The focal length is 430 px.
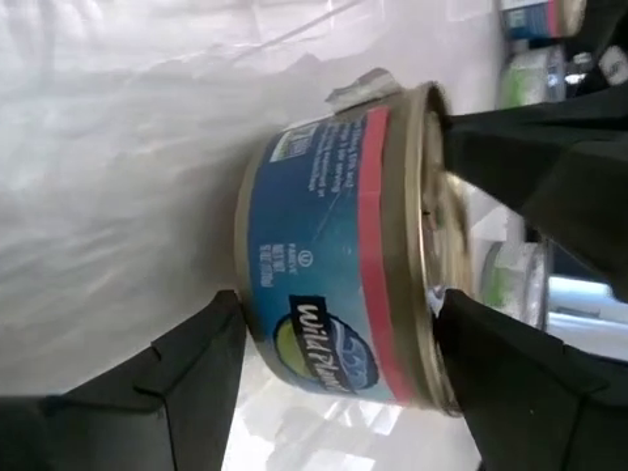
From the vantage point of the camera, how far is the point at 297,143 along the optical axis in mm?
105

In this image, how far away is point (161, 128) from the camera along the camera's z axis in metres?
0.098

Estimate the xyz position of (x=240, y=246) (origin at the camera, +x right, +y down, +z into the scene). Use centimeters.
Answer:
(-1.8, 0.3, 10.2)

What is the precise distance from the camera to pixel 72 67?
8.1 centimetres

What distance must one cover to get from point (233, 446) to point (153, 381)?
0.080 meters

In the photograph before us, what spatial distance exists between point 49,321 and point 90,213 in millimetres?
23

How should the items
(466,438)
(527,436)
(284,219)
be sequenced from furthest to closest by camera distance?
(466,438), (284,219), (527,436)

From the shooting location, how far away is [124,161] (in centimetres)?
9.1

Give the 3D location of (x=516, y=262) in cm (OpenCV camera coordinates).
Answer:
(15.9, 2.1, 33.7)

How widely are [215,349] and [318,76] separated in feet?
0.337

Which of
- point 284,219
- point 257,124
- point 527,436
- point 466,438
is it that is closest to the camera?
point 527,436

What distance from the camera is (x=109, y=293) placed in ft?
0.299

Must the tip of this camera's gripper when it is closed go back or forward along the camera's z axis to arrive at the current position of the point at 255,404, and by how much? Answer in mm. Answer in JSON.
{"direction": "forward", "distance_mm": 25}

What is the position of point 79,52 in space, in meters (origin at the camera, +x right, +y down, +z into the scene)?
(-0.046, -0.036, 0.081)

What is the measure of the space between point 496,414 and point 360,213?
4.6 centimetres

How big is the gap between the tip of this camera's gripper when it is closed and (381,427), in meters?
0.135

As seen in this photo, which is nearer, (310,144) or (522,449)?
(522,449)

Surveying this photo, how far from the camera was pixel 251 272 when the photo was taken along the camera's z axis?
0.328ft

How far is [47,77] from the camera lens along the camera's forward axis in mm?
78

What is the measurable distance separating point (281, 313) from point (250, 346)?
0.125ft

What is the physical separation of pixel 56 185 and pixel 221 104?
0.156 feet

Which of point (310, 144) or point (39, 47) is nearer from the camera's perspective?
point (39, 47)

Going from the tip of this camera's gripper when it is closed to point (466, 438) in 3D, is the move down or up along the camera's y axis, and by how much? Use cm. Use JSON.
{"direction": "down", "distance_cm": 15.1}

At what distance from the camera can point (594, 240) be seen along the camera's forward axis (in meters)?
0.148

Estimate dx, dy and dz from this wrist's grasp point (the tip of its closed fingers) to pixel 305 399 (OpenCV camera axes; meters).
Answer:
(-0.010, 0.041, 0.048)

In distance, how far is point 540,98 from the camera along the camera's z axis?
1.064 ft

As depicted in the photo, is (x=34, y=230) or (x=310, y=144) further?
(x=310, y=144)
